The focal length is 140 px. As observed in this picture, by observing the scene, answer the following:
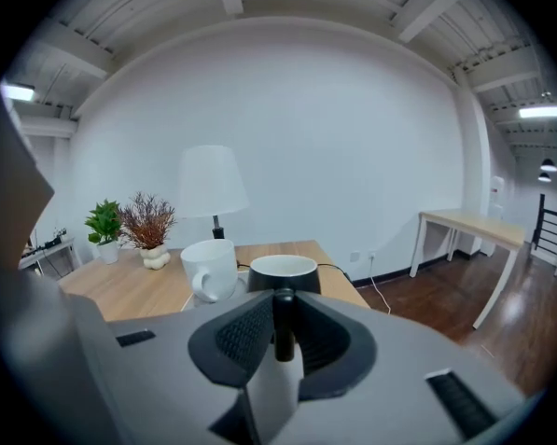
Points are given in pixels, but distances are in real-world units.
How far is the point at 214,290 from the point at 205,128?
3.851 ft

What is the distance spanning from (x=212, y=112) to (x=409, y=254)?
2.23 meters

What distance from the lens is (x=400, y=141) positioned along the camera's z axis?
0.88 metres

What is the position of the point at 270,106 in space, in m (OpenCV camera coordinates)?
(-0.066, -0.840, 0.850)

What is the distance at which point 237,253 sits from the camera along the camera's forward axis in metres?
0.55

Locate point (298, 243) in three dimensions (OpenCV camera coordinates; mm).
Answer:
(85, 90, 604)

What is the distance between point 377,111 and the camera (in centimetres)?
83.2

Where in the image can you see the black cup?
(284, 273)

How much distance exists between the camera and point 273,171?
96.4cm

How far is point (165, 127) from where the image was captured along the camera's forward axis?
2.874ft

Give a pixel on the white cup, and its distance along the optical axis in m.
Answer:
[210, 268], 0.162 m

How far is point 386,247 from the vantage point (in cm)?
111.0

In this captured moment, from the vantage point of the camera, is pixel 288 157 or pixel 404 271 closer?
pixel 288 157

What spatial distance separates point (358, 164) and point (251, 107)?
91.4 centimetres

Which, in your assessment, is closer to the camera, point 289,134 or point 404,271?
point 289,134

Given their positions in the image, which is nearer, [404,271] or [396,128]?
[396,128]

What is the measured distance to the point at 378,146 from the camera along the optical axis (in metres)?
0.91

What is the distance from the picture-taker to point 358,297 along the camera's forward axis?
0.887 ft

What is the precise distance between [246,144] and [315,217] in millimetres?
744
